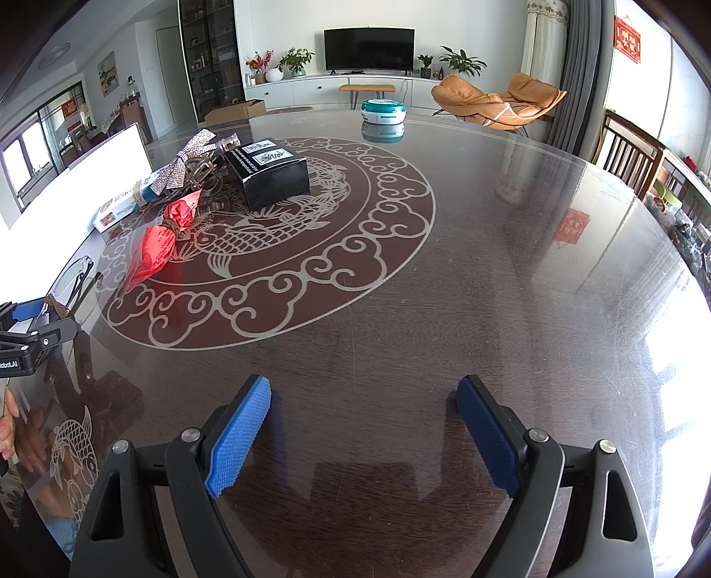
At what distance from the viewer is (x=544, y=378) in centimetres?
11.8

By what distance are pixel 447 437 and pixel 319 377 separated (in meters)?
0.064

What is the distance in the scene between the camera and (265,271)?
16.6 centimetres

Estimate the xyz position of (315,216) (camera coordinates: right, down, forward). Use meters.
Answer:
(-0.034, -0.068, 0.200)

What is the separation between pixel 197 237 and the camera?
0.634 ft

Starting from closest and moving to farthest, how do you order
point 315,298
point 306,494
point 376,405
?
1. point 306,494
2. point 376,405
3. point 315,298

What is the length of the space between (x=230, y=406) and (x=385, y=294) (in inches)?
3.94

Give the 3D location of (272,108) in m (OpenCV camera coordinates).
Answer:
(-0.914, -2.065, 2.217)

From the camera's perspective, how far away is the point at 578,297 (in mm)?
151

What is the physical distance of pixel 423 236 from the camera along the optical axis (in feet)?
0.606

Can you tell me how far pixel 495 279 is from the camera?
0.525 ft

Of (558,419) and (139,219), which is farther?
(139,219)

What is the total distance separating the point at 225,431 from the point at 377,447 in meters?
0.062

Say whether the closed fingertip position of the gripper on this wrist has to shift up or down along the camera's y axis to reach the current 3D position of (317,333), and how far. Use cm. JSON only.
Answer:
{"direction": "up", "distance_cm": 2.2}

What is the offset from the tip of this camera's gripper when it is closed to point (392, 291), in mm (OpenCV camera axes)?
(18, -44, 25)

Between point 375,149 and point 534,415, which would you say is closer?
point 534,415

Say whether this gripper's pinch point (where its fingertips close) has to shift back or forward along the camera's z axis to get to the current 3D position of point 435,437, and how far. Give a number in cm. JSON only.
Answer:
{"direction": "back", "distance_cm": 2.4}

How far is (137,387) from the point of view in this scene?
4.55 inches

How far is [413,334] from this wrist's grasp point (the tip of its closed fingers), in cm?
3.5

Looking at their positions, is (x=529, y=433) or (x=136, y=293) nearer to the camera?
(x=529, y=433)

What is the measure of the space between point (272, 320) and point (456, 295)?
0.105 metres

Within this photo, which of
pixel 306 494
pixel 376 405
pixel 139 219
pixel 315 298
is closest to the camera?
pixel 306 494

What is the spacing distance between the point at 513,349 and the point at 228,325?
0.518 feet

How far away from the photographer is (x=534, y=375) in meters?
0.119

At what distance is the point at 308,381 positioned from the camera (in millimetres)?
123

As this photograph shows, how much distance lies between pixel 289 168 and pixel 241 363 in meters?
0.160

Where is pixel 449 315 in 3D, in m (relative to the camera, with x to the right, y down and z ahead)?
(0.049, 0.005, 0.144)
